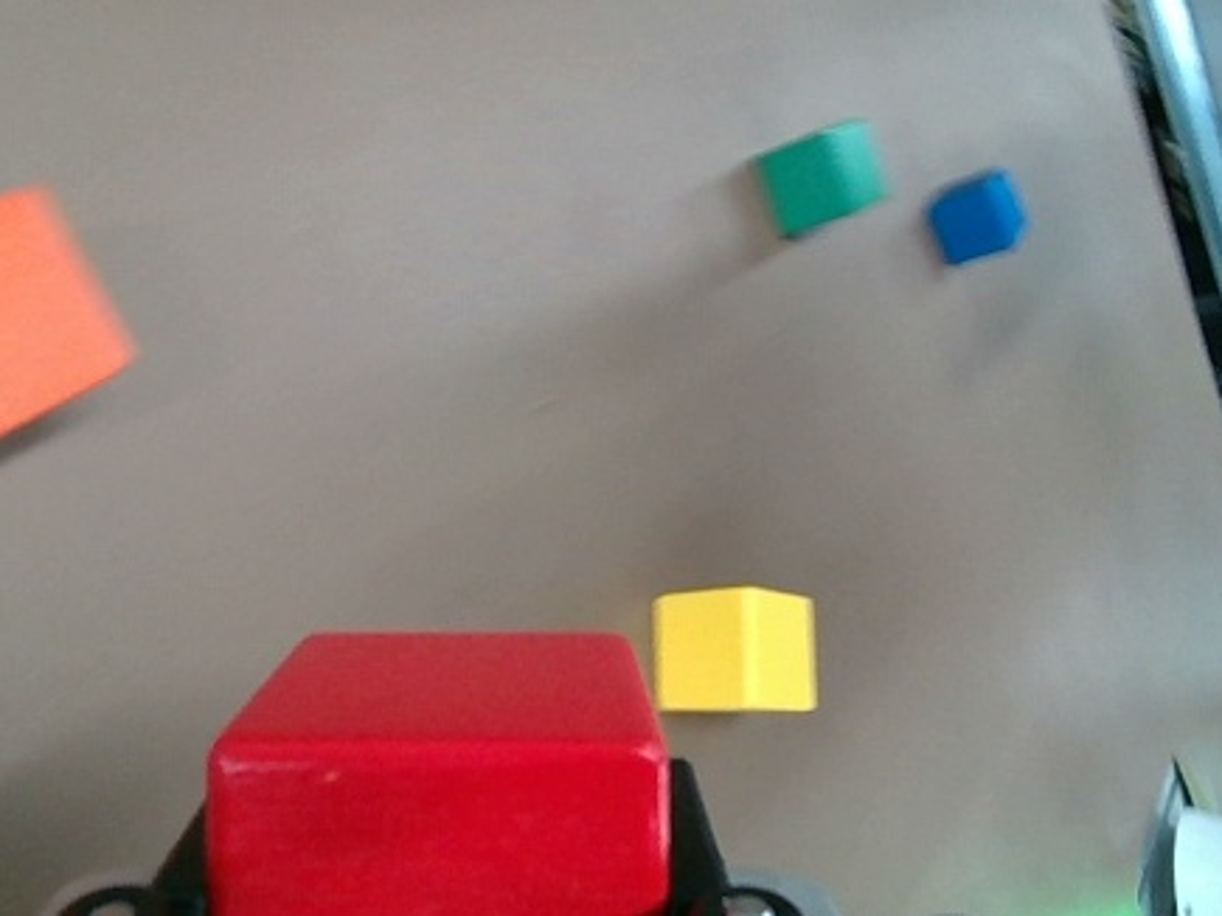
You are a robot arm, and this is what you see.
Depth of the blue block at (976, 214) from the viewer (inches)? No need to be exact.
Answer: From where the picture was taken, the blue block at (976, 214) is about 32 in away.
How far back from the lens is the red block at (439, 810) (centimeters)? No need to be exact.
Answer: Along the camera's viewing axis, the red block at (439, 810) is 12 cm out.
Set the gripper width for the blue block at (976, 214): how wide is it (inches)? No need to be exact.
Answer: The span of the blue block at (976, 214) from edge to edge is 3 in.
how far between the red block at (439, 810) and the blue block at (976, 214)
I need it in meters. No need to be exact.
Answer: A straight line from the red block at (439, 810) to the blue block at (976, 214) would be 0.79 m long.
